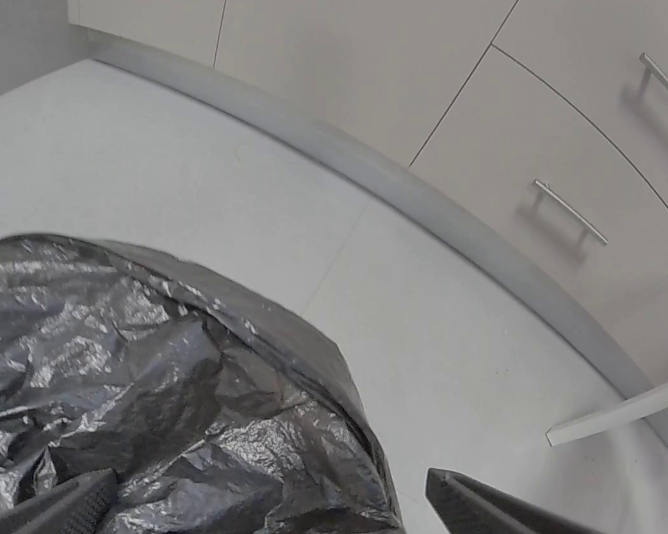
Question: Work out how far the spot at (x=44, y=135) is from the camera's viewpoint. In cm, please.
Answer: Around 42.6 cm.

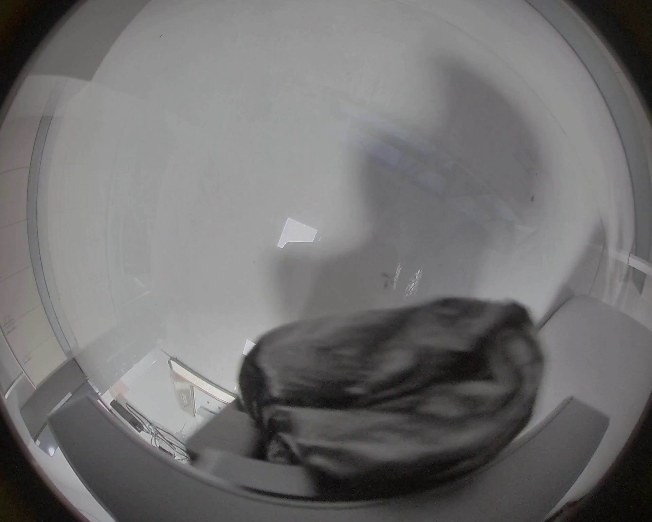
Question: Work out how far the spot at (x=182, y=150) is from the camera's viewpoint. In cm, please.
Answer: Around 13.5 cm.

